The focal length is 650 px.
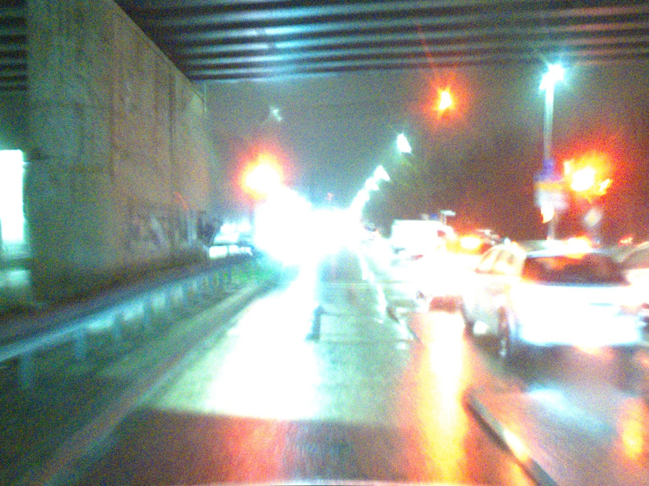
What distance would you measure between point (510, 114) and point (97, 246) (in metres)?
34.9

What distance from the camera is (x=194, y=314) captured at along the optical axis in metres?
10.7

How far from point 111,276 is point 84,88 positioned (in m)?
2.59

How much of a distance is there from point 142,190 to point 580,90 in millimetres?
33971

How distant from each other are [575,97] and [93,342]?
121 feet

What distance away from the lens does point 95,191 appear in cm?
933

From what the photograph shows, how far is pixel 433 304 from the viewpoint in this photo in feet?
44.7

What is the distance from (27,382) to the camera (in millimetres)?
5757

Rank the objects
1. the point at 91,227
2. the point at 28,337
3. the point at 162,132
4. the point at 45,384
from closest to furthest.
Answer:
the point at 28,337 < the point at 45,384 < the point at 91,227 < the point at 162,132

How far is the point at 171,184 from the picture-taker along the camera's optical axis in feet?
43.2

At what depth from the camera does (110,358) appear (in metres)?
7.16

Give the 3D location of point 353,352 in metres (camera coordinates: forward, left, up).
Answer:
(8.41, -0.37, -1.33)

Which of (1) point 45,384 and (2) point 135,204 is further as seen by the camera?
(2) point 135,204

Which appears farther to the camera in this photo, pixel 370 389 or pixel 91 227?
pixel 91 227

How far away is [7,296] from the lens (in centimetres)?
1466

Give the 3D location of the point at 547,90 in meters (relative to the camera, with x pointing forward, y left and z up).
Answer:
(39.41, -13.36, 8.73)

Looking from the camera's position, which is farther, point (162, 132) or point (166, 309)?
point (162, 132)

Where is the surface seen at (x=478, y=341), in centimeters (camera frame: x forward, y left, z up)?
(936, -219, -134)

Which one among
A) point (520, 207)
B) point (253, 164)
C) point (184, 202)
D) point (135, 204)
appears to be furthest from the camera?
point (520, 207)

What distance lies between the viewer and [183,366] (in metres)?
7.50

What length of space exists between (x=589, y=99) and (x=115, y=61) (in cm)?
3498

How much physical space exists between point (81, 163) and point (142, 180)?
6.37ft

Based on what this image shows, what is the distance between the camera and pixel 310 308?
12.8 m
